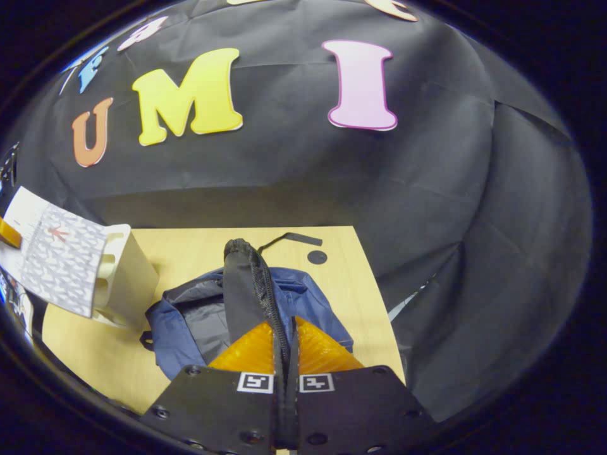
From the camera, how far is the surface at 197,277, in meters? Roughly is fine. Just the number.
0.49
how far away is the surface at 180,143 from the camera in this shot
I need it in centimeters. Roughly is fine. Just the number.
47
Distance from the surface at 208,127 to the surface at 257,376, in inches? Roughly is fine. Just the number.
23
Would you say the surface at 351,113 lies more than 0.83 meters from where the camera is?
Nope
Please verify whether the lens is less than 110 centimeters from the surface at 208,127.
Yep
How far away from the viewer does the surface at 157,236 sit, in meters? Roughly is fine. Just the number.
0.63
